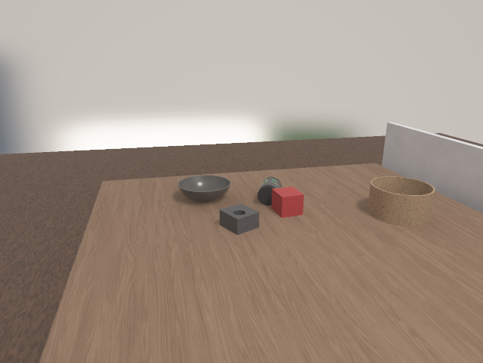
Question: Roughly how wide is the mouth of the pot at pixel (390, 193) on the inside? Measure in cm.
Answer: 13

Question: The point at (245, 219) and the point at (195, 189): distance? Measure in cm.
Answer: 28

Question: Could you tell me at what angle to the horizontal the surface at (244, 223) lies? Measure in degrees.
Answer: 90

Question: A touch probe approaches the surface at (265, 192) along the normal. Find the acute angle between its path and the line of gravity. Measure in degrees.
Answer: 89

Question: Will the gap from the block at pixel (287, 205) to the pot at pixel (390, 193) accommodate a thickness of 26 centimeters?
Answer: no

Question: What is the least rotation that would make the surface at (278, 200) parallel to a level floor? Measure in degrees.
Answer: 89

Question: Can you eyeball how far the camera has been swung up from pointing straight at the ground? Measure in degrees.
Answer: 71

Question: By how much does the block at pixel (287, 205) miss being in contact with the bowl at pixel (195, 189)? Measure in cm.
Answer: 12

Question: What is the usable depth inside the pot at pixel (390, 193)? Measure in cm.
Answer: 7

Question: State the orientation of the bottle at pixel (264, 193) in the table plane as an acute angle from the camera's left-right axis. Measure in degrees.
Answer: 78

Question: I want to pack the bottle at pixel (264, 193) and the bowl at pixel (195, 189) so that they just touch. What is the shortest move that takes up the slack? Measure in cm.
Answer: 8

